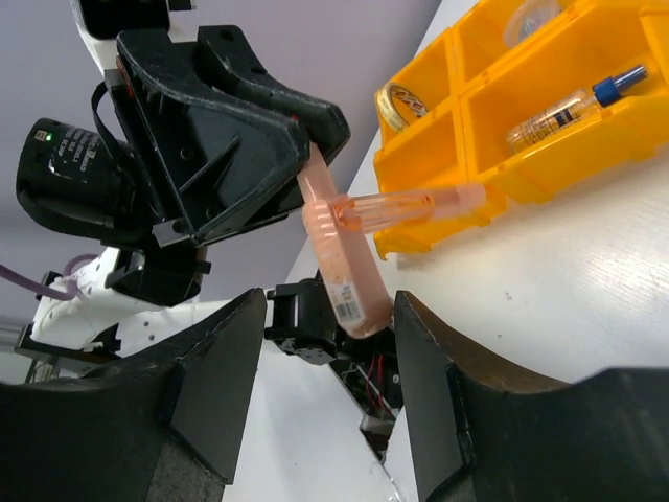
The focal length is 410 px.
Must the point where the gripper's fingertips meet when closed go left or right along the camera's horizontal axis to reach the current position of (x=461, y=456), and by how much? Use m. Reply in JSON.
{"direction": "right", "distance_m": 0.024}

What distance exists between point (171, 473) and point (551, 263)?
38.0 centimetres

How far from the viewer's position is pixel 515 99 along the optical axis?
0.422 meters

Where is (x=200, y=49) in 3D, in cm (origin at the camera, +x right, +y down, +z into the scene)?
(-7.2, -9.9, 20.3)

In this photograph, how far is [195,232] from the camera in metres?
0.180

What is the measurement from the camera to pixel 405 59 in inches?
29.07

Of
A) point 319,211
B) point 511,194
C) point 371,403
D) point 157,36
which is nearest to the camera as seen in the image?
point 319,211

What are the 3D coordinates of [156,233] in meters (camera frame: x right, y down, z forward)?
(-0.085, -0.006, 0.185)

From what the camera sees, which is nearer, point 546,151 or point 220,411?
point 220,411

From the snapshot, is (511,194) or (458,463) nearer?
(458,463)

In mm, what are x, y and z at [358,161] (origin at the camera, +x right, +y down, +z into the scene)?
(27, -162, 768)

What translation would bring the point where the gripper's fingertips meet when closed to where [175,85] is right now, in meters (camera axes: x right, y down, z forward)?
(-0.064, -0.087, 0.020)

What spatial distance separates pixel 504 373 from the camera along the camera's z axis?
0.249 feet

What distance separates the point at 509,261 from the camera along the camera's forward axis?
0.416m

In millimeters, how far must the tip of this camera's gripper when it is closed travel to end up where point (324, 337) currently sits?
303

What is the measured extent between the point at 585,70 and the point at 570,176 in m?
0.106

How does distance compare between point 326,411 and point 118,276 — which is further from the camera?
point 326,411

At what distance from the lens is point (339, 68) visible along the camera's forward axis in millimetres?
699

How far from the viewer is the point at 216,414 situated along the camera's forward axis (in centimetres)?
9.7

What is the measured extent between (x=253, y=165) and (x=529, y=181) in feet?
1.000

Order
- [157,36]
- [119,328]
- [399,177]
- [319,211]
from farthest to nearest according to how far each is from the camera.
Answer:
1. [399,177]
2. [119,328]
3. [157,36]
4. [319,211]

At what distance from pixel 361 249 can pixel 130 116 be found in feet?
0.454

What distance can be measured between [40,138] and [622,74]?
1.449ft

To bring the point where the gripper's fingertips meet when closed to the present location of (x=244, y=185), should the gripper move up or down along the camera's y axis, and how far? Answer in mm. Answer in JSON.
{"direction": "up", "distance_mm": 44}

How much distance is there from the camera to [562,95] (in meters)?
0.414

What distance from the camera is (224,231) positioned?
0.592ft

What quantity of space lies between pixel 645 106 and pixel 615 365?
0.192 meters
